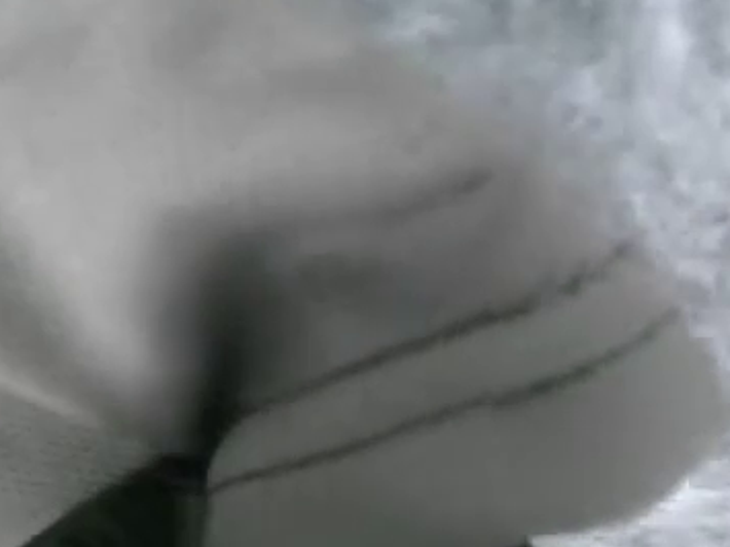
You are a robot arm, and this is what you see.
the spot at (422,52)/the spot at (564,545) closer to camera: the spot at (422,52)
the spot at (716,258) z-depth: 3.6 inches
lens-to-spot at (251,334) distance: 3.8 inches
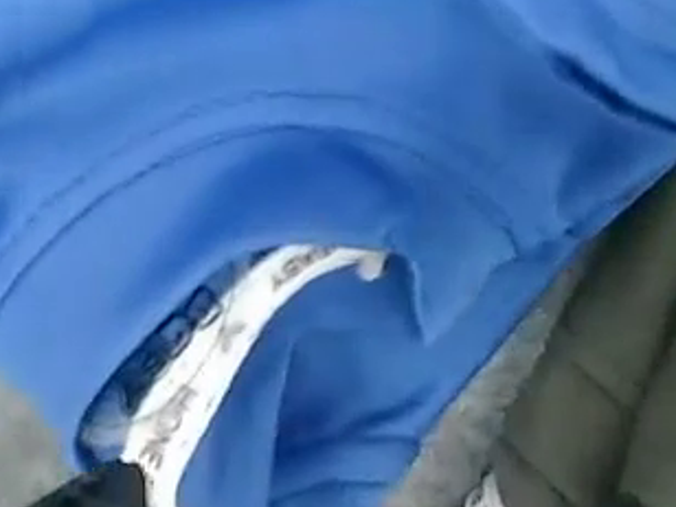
the spot at (587,332) z-depth: 6.8 inches
lens-to-spot at (532,433) distance: 6.9 inches
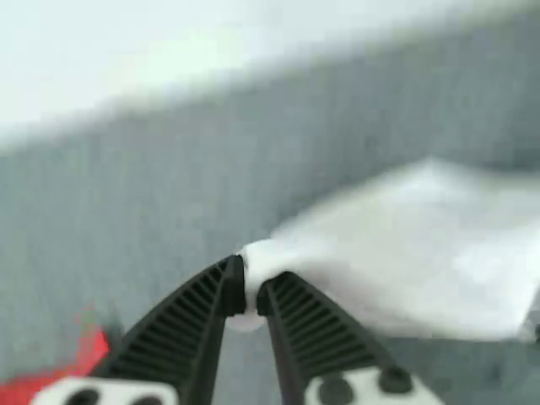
the spot at (75,317) z-depth: 12.2 inches
lens-to-spot at (75,342) distance: 11.9 inches
